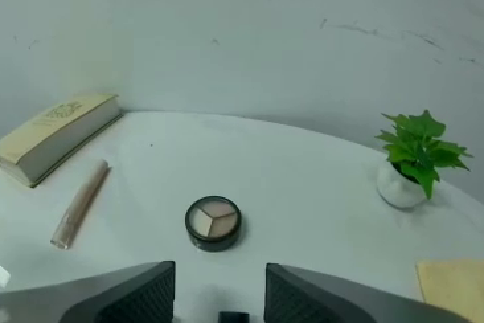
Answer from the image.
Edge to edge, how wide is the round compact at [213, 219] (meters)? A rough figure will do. 0.05
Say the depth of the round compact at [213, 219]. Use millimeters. 171
